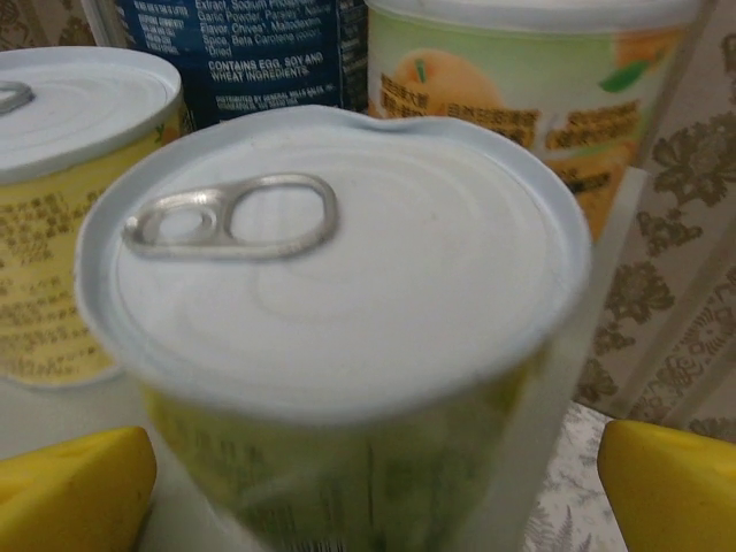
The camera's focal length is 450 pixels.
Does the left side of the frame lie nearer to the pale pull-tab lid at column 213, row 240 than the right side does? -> yes
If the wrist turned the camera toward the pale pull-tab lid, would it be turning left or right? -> left
